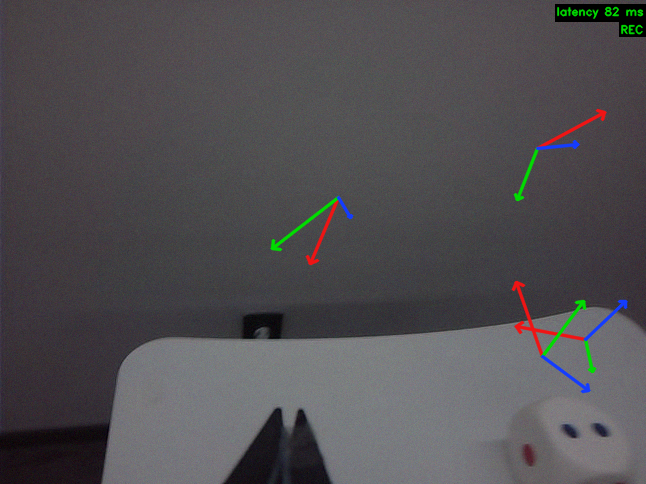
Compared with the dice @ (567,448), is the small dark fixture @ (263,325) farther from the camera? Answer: Yes.
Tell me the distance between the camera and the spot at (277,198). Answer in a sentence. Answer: The camera sees the spot at (277,198) at a depth of 0.836 metres.
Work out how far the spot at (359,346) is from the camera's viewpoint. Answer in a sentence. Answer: Measured from the camera, the spot at (359,346) is 0.589 metres away.
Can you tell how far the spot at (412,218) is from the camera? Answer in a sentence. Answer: The camera is separated from the spot at (412,218) by 0.928 metres.
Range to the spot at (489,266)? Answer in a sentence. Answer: From the viewpoint of this photo, the spot at (489,266) is 1.056 metres away.
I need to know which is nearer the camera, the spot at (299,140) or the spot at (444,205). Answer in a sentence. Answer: Between the spot at (299,140) and the spot at (444,205), the one that comes first in depth is the spot at (299,140).
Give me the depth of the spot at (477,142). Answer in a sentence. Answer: In camera coordinates, the spot at (477,142) has a depth of 0.854 metres.
